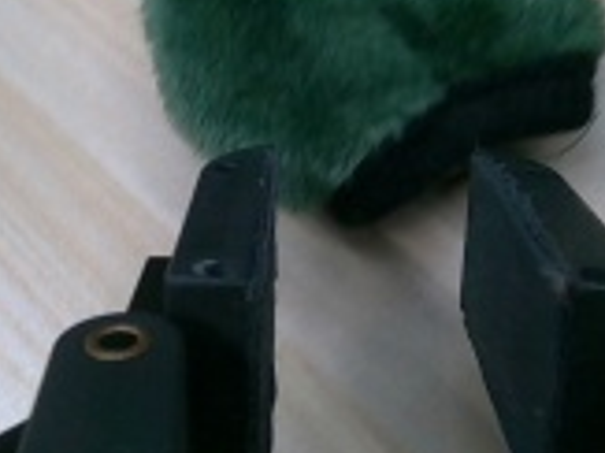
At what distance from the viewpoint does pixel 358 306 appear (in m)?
0.128

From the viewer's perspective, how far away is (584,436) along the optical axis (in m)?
0.076

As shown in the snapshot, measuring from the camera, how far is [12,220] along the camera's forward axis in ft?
0.472

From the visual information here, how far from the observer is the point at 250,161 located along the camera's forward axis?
9.5 centimetres

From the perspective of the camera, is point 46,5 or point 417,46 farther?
point 46,5

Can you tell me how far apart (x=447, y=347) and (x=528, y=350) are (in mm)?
44

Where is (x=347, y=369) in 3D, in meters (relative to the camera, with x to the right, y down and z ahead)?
(0.007, 0.021, 0.125)

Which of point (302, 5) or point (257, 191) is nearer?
point (257, 191)

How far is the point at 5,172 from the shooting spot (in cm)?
14.8

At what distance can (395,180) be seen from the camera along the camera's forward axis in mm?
118

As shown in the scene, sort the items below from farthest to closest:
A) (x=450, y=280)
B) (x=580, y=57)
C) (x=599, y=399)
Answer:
(x=450, y=280), (x=580, y=57), (x=599, y=399)

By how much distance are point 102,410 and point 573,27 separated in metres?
0.079

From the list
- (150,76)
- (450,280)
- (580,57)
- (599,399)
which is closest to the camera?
(599,399)

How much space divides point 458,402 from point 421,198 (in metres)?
0.032

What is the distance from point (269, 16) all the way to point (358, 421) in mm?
64

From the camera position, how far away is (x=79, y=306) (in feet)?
0.445

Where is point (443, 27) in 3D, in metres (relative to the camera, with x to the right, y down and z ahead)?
(0.021, -0.030, 0.120)

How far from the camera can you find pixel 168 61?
0.120 meters

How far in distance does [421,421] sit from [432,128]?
0.043 m

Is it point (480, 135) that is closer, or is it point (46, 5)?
point (480, 135)

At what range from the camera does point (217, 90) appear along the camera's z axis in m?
0.115

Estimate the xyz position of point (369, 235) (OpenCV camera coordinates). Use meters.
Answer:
(0.011, 0.001, 0.131)
